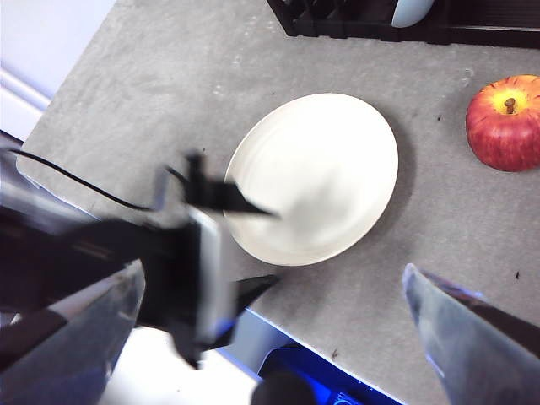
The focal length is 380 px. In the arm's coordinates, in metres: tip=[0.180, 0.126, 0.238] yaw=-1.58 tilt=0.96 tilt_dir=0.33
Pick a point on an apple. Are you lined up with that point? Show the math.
Apple: at (506, 123)
Where the gripper would land if lowered straight down: (394, 357)
Error right in the picture ≈ 0.118 m
Error up in the picture ≈ 0.150 m
Picture right, in the arm's axes = (cos(yaw), sin(yaw)) = (cos(-1.58), sin(-1.58)) = (-0.009, -1.000)
Picture up, in the arm's axes = (-sin(yaw), cos(yaw)) = (1.000, -0.009)
Move = error right × picture right + error up × picture up = 0.118 × (-0.009, -1.000) + 0.150 × (1.000, -0.009) = (0.149, -0.119) m
Goal = tip + move = (0.180, 0.126) + (0.149, -0.119) = (0.329, 0.007) m
Distance to move = √(0.149² + (-0.119)²) = 0.191 m
Lined up (within 0.02 m)? 0.191 ≥ 0.02, so no
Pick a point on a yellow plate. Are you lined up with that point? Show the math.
Yellow plate: at (321, 170)
Where the gripper would land if lowered straight down: (394, 357)
Error right in the picture ≈ -0.049 m
Error up in the picture ≈ 0.196 m
Picture right, in the arm's axes = (cos(yaw), sin(yaw)) = (cos(-1.58), sin(-1.58)) = (-0.009, -1.000)
Picture up, in the arm's axes = (-sin(yaw), cos(yaw)) = (1.000, -0.009)
Move = error right × picture right + error up × picture up = -0.049 × (-0.009, -1.000) + 0.196 × (1.000, -0.009) = (0.196, 0.047) m
Goal = tip + move = (0.180, 0.126) + (0.196, 0.047) = (0.376, 0.173) m
Distance to move = √(0.196² + 0.047²) = 0.202 m
Lined up (within 0.02 m)? 0.202 ≥ 0.02, so no
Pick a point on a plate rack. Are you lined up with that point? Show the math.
Plate rack: at (363, 21)
Where the gripper would land if lowered straight down: (394, 357)
Error right in the picture ≈ 0.024 m (measured in the arm's xy plane; from this camera angle, the point appears left of the landing spot)
Error up in the picture ≈ 0.361 m
Picture right, in the arm's axes = (cos(yaw), sin(yaw)) = (cos(-1.58), sin(-1.58)) = (-0.009, -1.000)
Picture up, in the arm's axes = (-sin(yaw), cos(yaw)) = (1.000, -0.009)
Move = error right × picture right + error up × picture up = 0.024 × (-0.009, -1.000) + 0.361 × (1.000, -0.009) = (0.361, -0.027) m
Goal = tip + move = (0.180, 0.126) + (0.361, -0.027) = (0.541, 0.099) m
Distance to move = √(0.361² + (-0.027)²) = 0.362 m
Lined up (within 0.02 m)? 0.362 ≥ 0.02, so no
